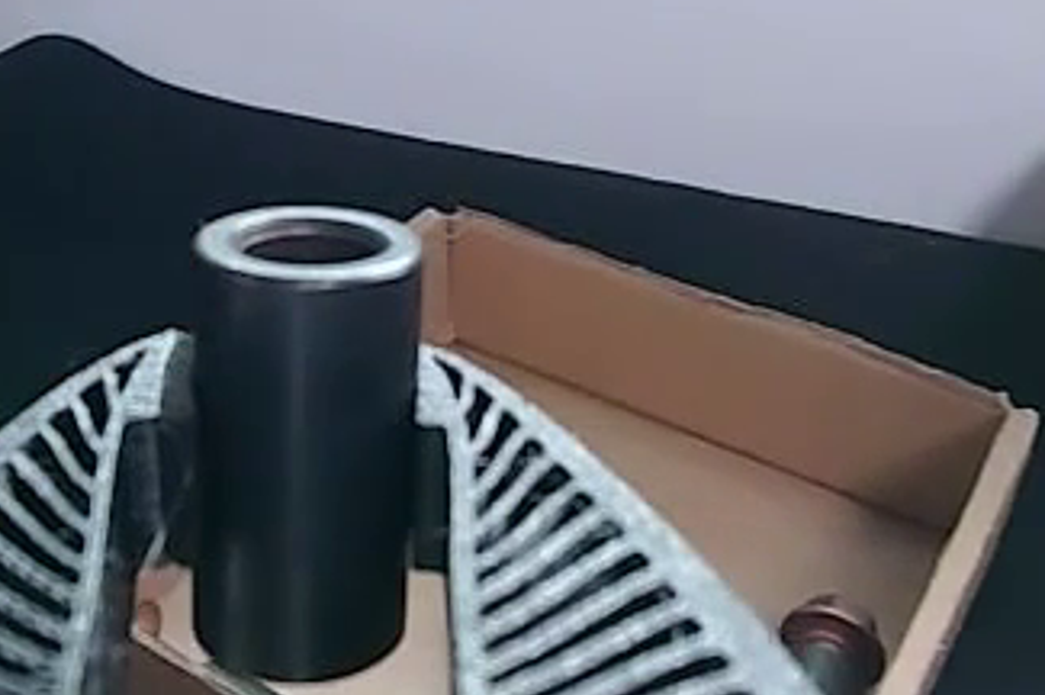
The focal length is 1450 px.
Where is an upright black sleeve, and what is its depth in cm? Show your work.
Pixel: (297, 506)
Endpoints: (307, 207), (307, 680)
Apparent span = 680 - 207 = 473 px
Physical span ≈ 4.1 cm
Depth = focal length · physical span / apparent span = 1450 · 4.1 / 473 = 12.6 cm
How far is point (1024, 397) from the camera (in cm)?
38.1
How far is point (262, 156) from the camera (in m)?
0.500
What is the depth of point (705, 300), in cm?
34.7
